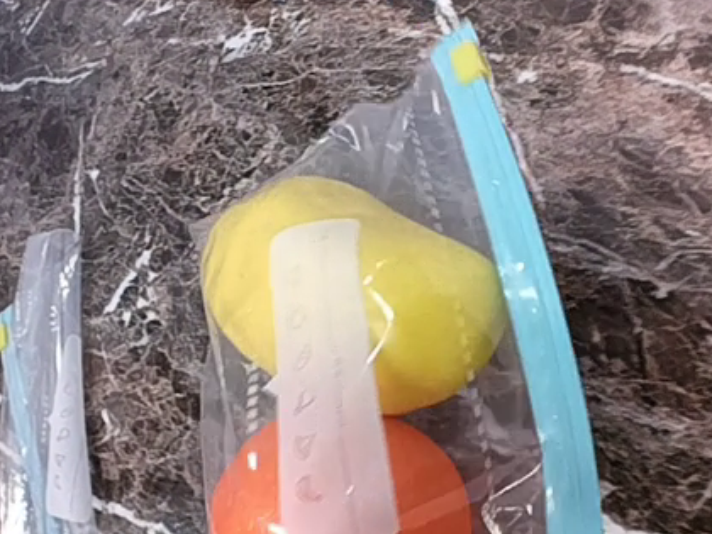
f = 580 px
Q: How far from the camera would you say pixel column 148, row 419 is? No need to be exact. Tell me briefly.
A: Depth: 24 cm.
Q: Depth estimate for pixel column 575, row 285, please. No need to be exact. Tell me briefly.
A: 19 cm.
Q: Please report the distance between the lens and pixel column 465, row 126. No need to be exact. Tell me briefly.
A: Pixel column 465, row 126 sits about 16 cm away.
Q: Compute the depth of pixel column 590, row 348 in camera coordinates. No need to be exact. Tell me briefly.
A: It's about 19 cm away.
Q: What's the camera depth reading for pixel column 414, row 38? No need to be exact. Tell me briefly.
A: That's 26 cm.
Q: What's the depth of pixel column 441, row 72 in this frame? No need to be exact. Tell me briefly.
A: Estimated at 17 cm.
